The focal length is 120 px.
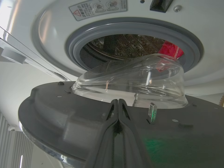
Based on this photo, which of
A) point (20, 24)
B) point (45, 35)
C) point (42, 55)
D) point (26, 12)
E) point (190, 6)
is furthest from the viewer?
point (42, 55)

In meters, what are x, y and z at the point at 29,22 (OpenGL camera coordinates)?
(-0.122, 0.090, -0.165)

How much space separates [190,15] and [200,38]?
0.053 m

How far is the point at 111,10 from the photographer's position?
145 millimetres

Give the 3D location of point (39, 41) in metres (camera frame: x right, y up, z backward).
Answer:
(-0.148, 0.086, -0.230)

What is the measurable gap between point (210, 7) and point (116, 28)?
0.380 ft

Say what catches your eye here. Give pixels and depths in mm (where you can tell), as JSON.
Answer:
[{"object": "grey rubber ring", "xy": [133, 25]}, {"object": "perforated steel drum", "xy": [124, 46]}, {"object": "big white front-loading washing machine", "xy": [221, 35], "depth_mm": 152}]

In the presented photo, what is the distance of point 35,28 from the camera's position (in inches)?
7.40

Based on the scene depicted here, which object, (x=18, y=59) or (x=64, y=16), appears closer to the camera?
(x=64, y=16)

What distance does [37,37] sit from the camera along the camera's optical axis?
217 mm

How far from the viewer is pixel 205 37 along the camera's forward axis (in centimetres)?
16.1

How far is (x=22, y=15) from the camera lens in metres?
0.150

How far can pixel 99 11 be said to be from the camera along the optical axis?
14.9 centimetres

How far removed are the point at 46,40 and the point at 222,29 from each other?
29.7 cm

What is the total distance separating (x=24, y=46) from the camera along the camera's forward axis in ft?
0.797

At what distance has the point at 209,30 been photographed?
5.83 inches

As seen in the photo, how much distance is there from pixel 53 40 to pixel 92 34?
96mm

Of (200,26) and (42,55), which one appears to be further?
(42,55)
